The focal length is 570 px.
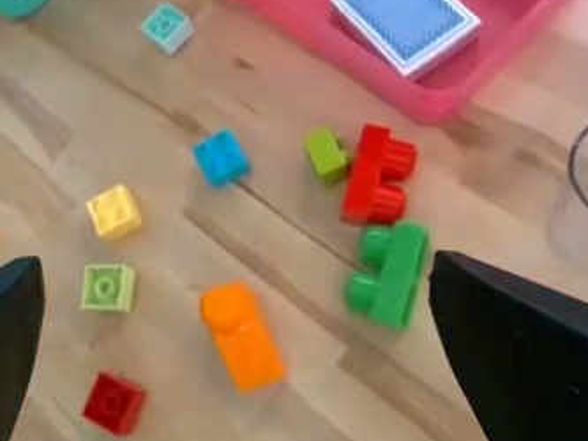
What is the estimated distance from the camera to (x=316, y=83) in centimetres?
45.0

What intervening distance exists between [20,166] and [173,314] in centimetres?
20.1

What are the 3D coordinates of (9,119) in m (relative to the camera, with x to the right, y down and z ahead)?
(-0.261, -0.093, 0.491)

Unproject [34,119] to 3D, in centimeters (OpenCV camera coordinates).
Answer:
(-23.4, -9.2, 48.6)

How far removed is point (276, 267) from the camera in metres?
0.413

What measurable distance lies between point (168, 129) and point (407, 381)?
25.7cm

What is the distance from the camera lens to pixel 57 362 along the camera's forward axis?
416 mm

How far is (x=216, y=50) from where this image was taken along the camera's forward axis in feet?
1.556

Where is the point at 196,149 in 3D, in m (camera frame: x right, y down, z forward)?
(-0.074, -0.054, 0.427)

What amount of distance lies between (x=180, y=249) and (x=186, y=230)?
0.015 metres

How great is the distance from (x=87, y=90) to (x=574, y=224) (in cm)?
38.5

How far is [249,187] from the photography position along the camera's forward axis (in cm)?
43.3

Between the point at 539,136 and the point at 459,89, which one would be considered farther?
the point at 539,136

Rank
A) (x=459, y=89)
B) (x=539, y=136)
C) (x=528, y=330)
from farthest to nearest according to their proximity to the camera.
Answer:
(x=539, y=136) → (x=459, y=89) → (x=528, y=330)

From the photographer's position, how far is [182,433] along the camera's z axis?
0.390 meters

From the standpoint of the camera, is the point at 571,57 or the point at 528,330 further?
the point at 571,57

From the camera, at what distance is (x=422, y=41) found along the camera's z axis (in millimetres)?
421

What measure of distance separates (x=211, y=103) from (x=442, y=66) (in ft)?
0.578

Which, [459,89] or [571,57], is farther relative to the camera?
[571,57]

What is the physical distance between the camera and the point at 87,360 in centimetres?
41.3

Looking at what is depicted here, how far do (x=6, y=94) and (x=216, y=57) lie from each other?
208 millimetres

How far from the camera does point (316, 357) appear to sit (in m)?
0.391

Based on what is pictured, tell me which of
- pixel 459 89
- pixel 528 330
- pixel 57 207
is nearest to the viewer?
pixel 528 330
